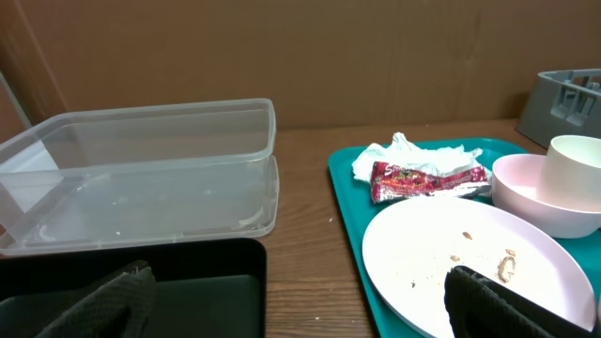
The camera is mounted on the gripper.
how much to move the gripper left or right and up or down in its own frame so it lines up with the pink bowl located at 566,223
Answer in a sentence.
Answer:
Shift 0.260 meters right and 0.106 meters down.
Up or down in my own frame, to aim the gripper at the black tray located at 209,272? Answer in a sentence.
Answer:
The gripper should go down.
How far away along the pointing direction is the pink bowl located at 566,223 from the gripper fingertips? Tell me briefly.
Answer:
Something like 0.174 meters.
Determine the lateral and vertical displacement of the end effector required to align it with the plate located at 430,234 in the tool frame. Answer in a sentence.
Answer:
Move the gripper 0.138 meters right and 0.134 meters down.
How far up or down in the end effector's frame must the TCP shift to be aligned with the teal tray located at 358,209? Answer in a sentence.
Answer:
It's 0.140 meters down in the gripper's frame.
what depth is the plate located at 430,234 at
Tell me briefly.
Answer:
0.328 meters.
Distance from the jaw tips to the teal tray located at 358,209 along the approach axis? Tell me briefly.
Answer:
0.250 meters.
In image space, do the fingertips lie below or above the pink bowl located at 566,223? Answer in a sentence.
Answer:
The fingertips appear below the pink bowl located at 566,223 in the image.
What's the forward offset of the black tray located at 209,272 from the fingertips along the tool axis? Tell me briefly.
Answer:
Around 0.154 meters to go.
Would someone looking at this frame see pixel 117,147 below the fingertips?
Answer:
No.
